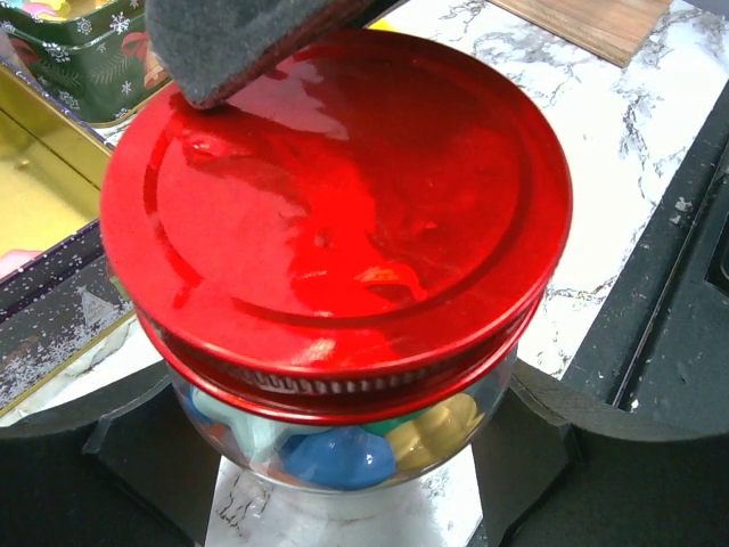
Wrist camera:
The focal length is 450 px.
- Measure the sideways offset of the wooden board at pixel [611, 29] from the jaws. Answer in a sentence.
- The left-right offset of the wooden board at pixel [611, 29] with respect to the end effector is 20.7 cm to the right.
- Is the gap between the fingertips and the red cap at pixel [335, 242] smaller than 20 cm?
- yes
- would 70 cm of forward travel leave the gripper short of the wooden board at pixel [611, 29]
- no
